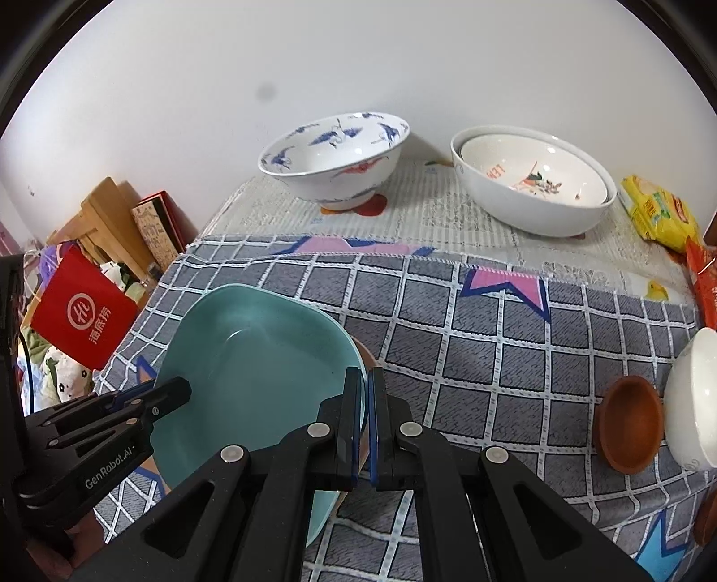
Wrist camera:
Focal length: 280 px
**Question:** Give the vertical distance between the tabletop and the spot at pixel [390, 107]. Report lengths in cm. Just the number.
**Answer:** 8.6

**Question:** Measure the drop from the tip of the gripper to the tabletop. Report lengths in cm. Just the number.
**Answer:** 5.8

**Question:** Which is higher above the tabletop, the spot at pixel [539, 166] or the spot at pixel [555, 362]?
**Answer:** spot at pixel [539, 166]

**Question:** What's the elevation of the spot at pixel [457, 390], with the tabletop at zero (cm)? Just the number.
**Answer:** 0.0

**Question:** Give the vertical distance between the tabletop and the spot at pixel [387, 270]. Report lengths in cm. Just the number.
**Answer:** 1.6

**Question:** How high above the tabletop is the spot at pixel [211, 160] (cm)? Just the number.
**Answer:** 4.7

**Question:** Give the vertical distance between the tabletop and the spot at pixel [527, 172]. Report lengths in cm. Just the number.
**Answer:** 2.1

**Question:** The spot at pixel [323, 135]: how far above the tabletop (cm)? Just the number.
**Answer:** 6.1

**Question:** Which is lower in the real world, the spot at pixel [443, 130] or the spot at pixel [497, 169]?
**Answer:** spot at pixel [497, 169]

